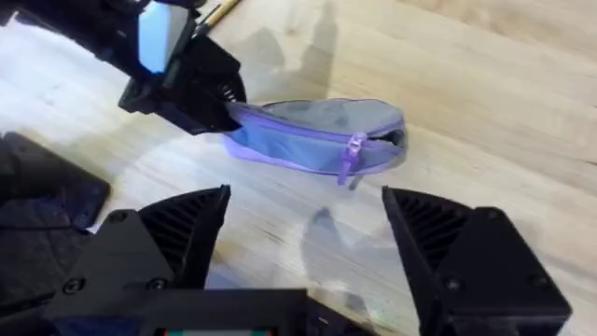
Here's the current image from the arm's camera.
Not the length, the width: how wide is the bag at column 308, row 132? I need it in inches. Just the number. 3.3
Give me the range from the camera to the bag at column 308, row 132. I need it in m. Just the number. 0.344
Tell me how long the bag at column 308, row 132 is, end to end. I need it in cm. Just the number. 21.4
